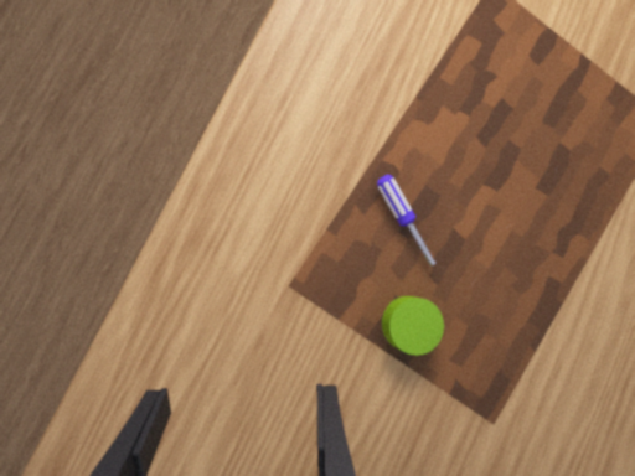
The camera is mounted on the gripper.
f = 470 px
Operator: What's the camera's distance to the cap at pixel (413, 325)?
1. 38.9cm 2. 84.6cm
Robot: 1
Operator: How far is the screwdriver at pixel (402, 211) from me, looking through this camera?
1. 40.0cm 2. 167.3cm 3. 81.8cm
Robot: 1
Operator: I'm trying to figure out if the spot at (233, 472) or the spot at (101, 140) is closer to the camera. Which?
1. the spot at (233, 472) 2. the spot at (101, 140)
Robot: 1
